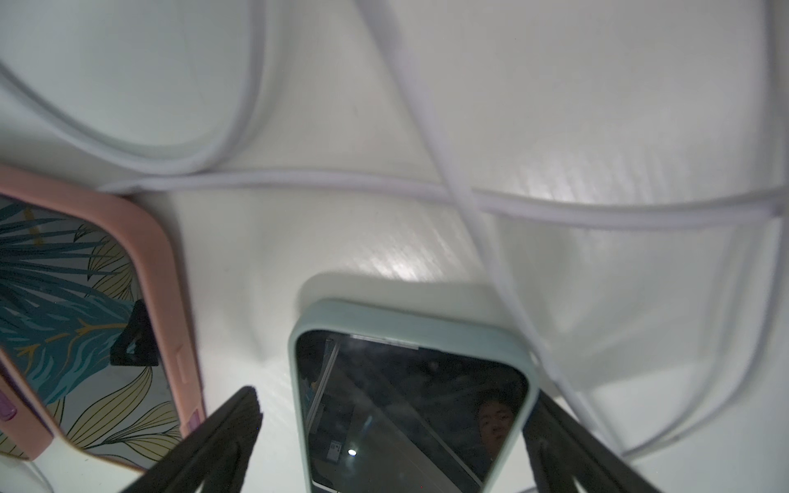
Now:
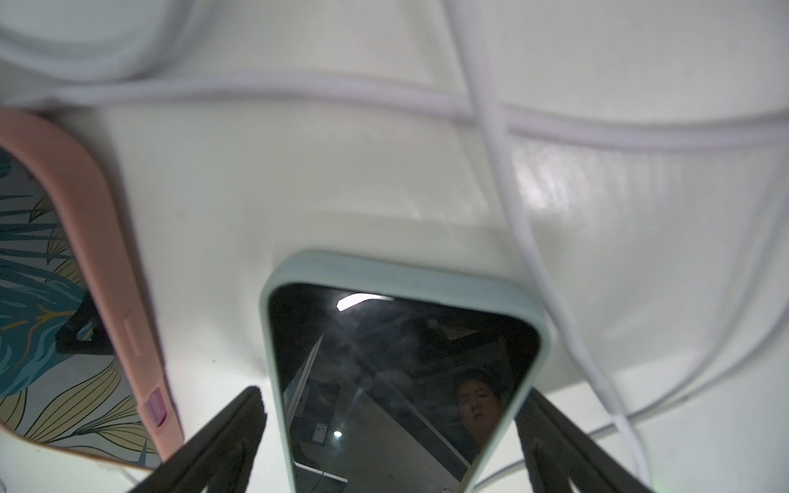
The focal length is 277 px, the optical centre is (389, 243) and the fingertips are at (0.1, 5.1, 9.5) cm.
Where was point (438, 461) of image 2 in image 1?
[454, 484]
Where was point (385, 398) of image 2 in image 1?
[395, 428]
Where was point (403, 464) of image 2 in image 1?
[418, 486]
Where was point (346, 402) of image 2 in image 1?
[358, 428]
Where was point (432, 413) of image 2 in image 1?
[446, 439]
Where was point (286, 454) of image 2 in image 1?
[306, 474]
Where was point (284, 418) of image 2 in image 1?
[305, 441]
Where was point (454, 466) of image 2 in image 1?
[468, 487]
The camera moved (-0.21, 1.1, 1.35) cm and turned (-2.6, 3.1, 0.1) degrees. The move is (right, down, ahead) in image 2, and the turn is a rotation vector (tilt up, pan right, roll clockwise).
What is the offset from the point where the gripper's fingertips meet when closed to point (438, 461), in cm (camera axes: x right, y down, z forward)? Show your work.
Same point in image 1: (454, 484)
Lens distortion: small
Without the rotation = (454, 484) rotated by (2.6, -3.1, -0.1) degrees = (437, 460)
Parallax in x = 437 - 438 = -1 px, too small to triangulate
Depth ≈ 9.5 cm
Right of the camera ≈ 1.7 cm
Down from the camera ≈ 7.0 cm
From the fingertips = (right, down, depth) - fingertips = (1.7, 7.0, 9.5) - (0.1, 5.1, 9.5) = (1.6, 1.9, 0.0) cm
Would the fingertips close on that exact spot? maybe
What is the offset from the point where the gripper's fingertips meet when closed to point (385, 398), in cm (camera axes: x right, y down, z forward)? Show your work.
Same point in image 1: (395, 428)
Lens distortion: small, but non-square pixels can throw off triangulation
Depth ≈ 8.3 cm
Right of the camera ≈ -0.1 cm
Down from the camera ≈ 4.4 cm
From the fingertips = (right, down, depth) - fingertips = (-0.1, 4.4, 8.3) - (0.1, 5.1, 9.5) = (-0.2, -0.7, -1.2) cm
Would the fingertips close on that exact spot? maybe
